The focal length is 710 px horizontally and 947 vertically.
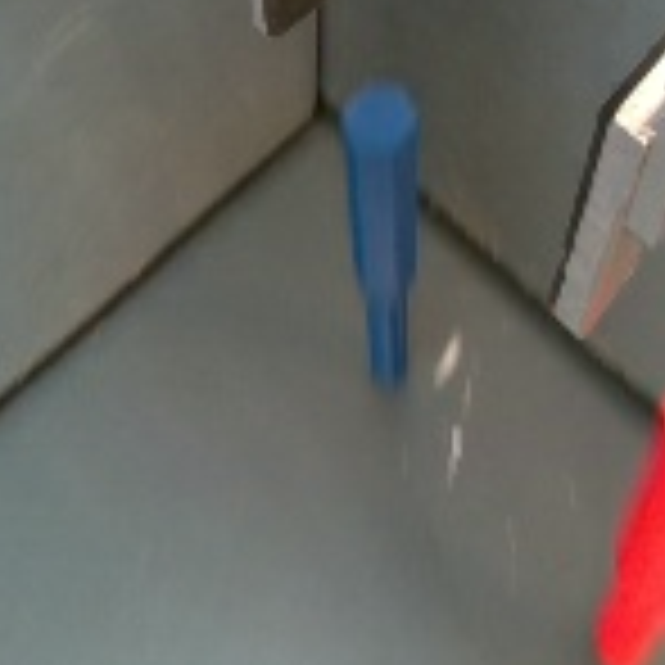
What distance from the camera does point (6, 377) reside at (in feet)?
0.954

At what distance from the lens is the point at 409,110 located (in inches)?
8.11

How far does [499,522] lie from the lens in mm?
255

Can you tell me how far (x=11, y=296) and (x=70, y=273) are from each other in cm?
2.3

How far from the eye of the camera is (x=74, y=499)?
0.276m

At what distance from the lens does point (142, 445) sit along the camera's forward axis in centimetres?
28.3

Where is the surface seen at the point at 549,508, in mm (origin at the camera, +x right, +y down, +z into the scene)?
(79, 48, 255)

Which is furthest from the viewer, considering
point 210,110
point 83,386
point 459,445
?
point 210,110

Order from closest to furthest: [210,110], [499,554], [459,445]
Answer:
[499,554], [459,445], [210,110]

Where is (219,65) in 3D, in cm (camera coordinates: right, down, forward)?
(-5.2, -9.2, 32.4)

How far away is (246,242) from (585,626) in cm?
18.4

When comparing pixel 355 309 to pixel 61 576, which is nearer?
pixel 61 576

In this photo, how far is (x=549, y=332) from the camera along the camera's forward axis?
0.288 m

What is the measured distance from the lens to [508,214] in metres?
0.291

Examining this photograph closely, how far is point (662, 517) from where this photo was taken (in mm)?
162

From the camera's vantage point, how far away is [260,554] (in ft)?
0.849

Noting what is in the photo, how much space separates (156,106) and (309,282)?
3.51 inches

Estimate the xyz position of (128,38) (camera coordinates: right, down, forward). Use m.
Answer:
(-0.087, -0.095, 0.305)

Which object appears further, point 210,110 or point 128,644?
point 210,110

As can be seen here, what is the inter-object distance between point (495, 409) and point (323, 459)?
0.223 feet

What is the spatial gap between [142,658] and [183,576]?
0.023 meters

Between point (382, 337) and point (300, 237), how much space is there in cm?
7.6

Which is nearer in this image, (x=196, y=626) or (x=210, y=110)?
(x=196, y=626)
